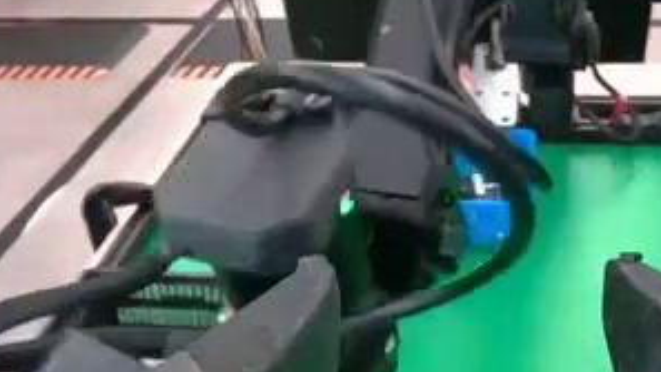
Distance of the point at (x=381, y=199) from the lens, in mm?

About 324 millimetres from the camera.

Is the point at (x=225, y=134) more than 200 millimetres from where the picture was taken? (Y/N)

Y

Depth of the point at (x=419, y=255) from the viewer, in mm?

Approximately 302 millimetres.

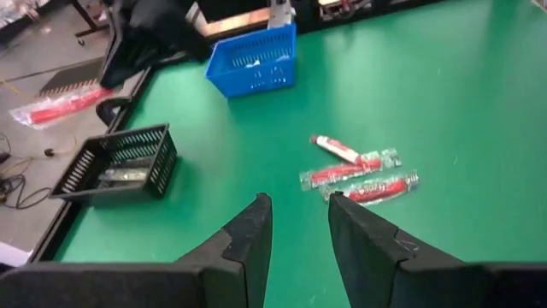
Distance of the point at (x=191, y=48) from the lens, in mm?

About 239 millimetres from the camera.

Is the point at (x=28, y=15) more than 2000 millimetres from where the picture was taken? (Y/N)

Y

Depth of the point at (x=340, y=46) from the viewer, in mm?

Approximately 493 millimetres.

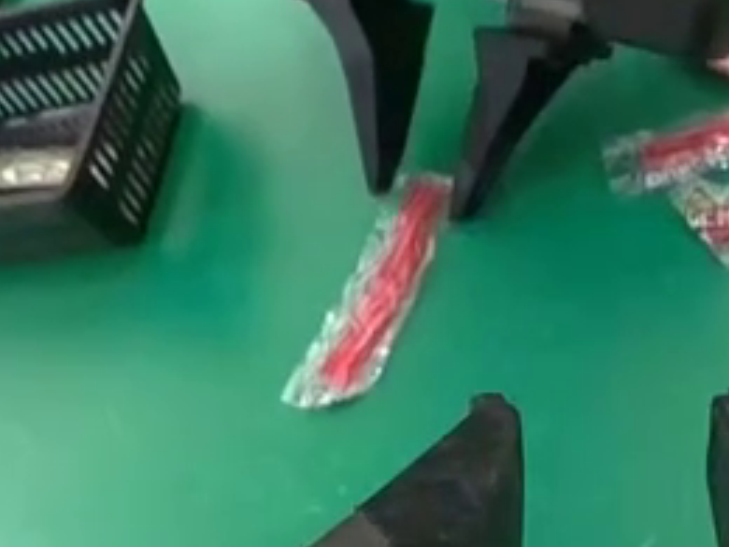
Distance of the point at (x=548, y=46) from the lens, in mm?

About 271 millimetres from the camera.

Is the point at (x=640, y=517) more than 100 millimetres from where the picture was taken? (Y/N)

Y

Depth of the point at (x=489, y=239) from the viewer, in mm?

Approximately 318 millimetres.

